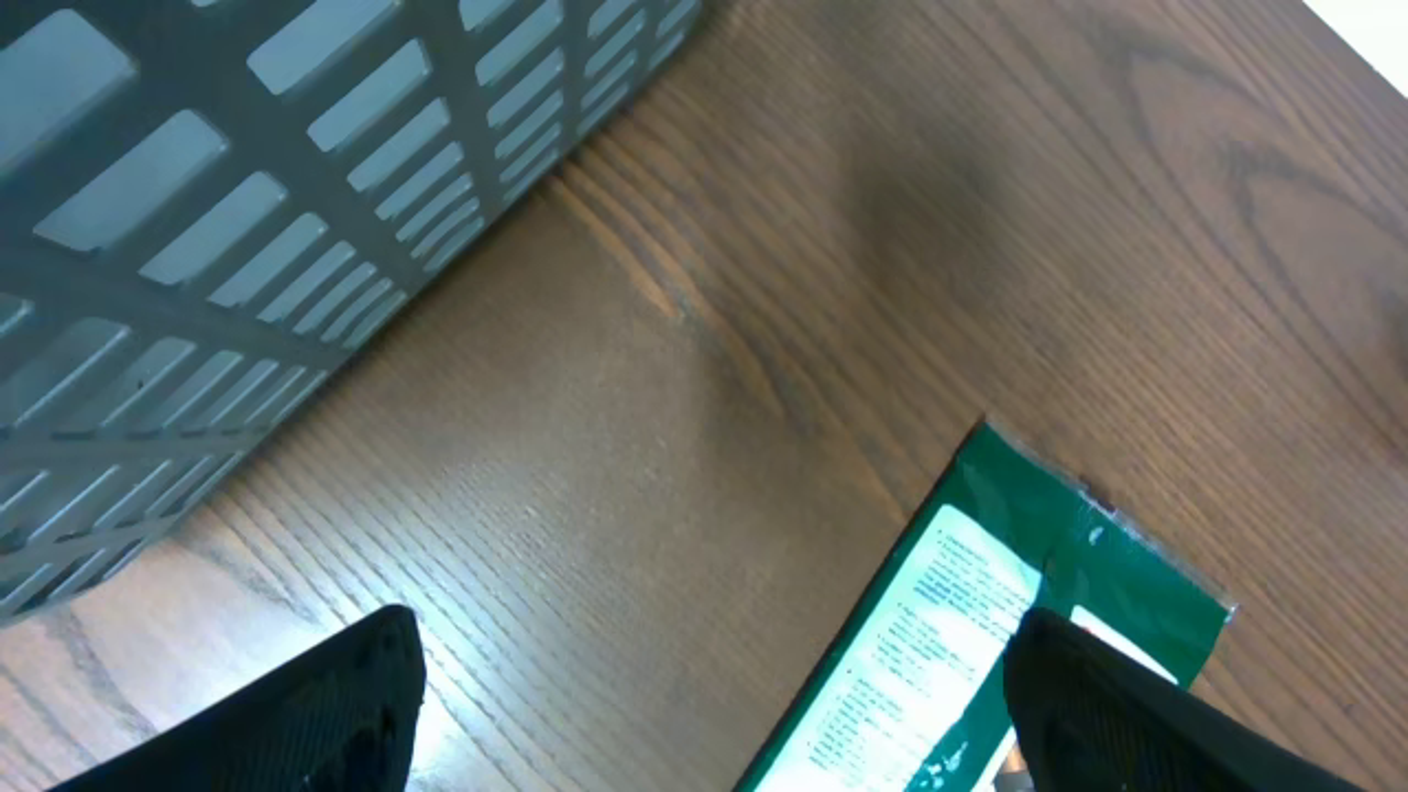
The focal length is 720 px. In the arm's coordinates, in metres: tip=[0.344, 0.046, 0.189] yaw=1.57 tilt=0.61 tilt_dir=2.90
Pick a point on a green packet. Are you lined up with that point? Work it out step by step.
Green packet: pixel (896, 724)
Where the gripper would land, going straight down: (627, 544)
Gap right in the picture: about 0.108 m
Gap up in the picture: about -0.071 m
Picture right, in the arm's axes = (cos(yaw), sin(yaw)) = (cos(1.57), sin(1.57)) = (0.001, 1.000)
Picture up, in the arm's axes = (-sin(yaw), cos(yaw)) = (-1.000, 0.001)
Move = gap right * picture right + gap up * picture up = 0.108 * (0.001, 1.000) + (-0.071) * (-1.000, 0.001) = (0.071, 0.108) m
Goal = tip + move = (0.344, 0.046) + (0.071, 0.108) = (0.415, 0.154) m
Length of the move = sqrt(0.071^2 + 0.108^2) = 0.129 m
Lined up (within 0.02 m)? 0.129 >= 0.02, so no
